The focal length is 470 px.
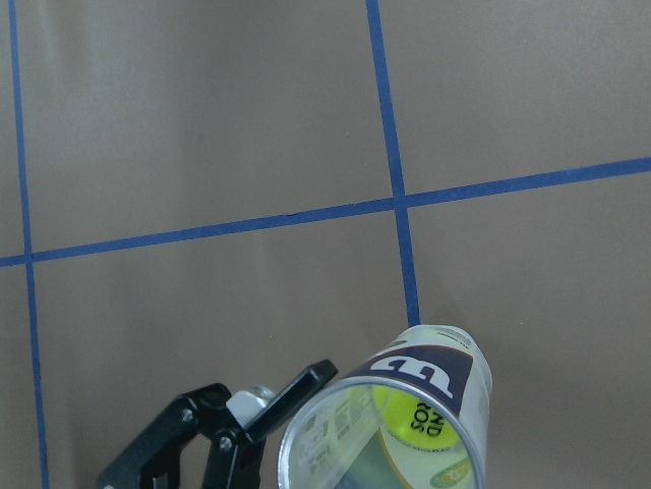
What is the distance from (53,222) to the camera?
48.9 centimetres

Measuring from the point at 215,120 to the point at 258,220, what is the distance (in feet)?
0.336

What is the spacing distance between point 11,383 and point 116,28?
390 mm

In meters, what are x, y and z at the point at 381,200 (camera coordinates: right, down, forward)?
(0.046, -0.034, 0.381)

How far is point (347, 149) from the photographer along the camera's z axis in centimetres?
39.1

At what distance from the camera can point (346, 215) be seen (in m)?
0.390

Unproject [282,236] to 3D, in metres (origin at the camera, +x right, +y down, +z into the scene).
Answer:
(-0.038, -0.005, 0.408)

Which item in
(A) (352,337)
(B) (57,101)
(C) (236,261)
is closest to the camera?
(A) (352,337)

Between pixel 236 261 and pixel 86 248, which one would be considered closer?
pixel 236 261

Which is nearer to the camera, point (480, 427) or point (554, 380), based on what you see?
point (480, 427)

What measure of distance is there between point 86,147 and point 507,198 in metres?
0.404

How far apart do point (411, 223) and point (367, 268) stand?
0.166 ft

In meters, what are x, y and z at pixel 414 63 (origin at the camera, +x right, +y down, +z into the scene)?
(0.071, -0.143, 0.374)

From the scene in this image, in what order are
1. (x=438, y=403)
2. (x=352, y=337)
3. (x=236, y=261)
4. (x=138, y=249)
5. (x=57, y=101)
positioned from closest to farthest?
(x=438, y=403)
(x=352, y=337)
(x=236, y=261)
(x=138, y=249)
(x=57, y=101)

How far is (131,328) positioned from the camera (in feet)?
1.494

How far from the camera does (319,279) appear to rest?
39.6 centimetres

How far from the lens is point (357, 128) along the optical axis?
0.388 m

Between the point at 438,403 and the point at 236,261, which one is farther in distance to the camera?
the point at 236,261

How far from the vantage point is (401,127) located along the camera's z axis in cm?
37.7

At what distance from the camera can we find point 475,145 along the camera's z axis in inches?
14.13

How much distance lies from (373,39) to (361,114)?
0.204 feet

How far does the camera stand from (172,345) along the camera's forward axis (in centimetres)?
44.0
